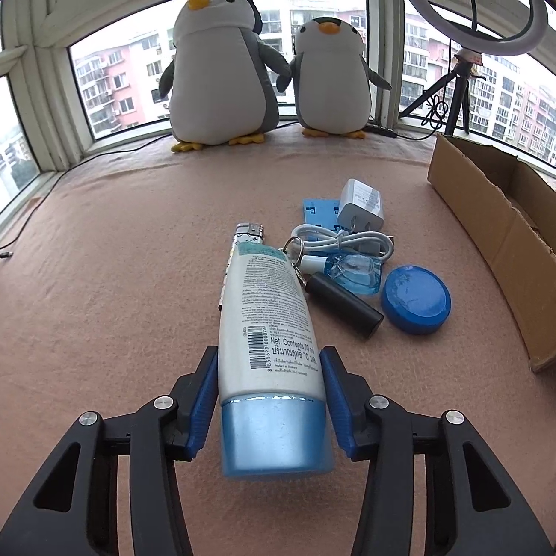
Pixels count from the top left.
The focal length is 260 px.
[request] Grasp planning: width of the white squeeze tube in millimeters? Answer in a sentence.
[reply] It's about 41 mm across.
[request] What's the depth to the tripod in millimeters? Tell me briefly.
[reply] 265 mm or so.
